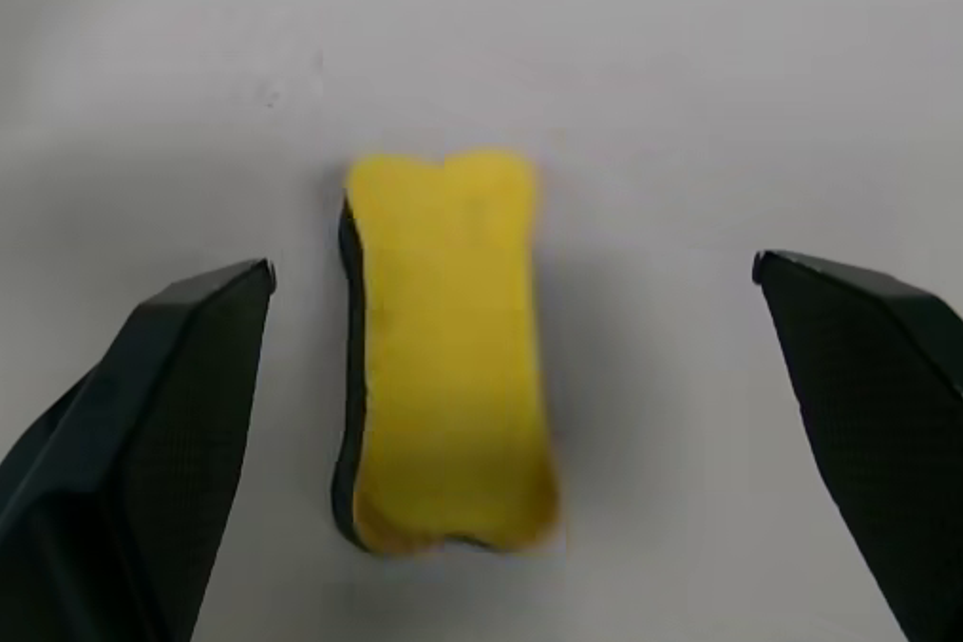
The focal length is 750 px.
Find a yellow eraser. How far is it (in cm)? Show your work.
Location: (449, 342)
Endpoints: (432, 162), (447, 539)
Apparent span = √((447 - 432)² + (539 - 162)²) = 377 px
True span ≈ 6.6 cm
Distance from the camera = focal length × true span / apparent span = 750 × 6.6 / 377 = 13.1 cm
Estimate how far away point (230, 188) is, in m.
0.148
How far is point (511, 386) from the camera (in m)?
0.124
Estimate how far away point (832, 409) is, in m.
0.085
